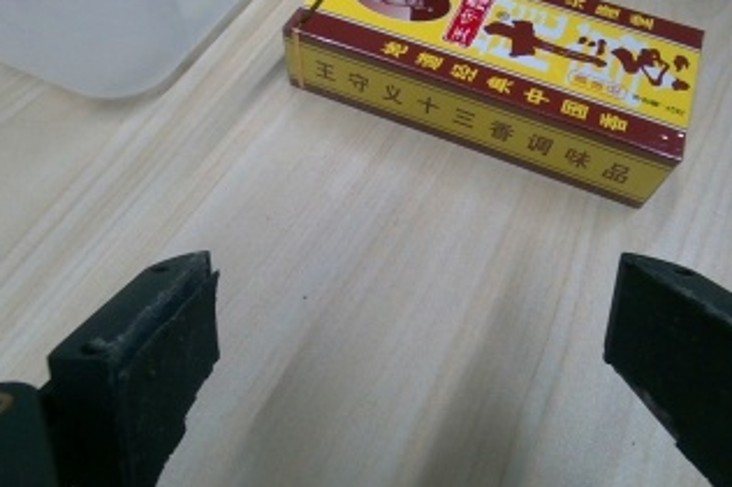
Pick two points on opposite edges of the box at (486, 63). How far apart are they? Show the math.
Real size ≈ 11.8 cm
Edge pixels: (300, 8), (688, 124)
Size in pixels = √((688 - 300)² + (124 - 8)²) = 405 px
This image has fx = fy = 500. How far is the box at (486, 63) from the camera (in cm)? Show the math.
Distance from the camera = focal length · real size / size in pixels = 500 · 11.8 / 405 = 14.6 cm
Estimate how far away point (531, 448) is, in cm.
11.9
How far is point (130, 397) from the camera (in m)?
0.06
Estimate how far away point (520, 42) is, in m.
0.15
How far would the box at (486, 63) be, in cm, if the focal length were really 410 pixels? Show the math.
Distance from the camera = focal length · real size / size in pixels = 410 · 11.8 / 405 = 11.9 cm
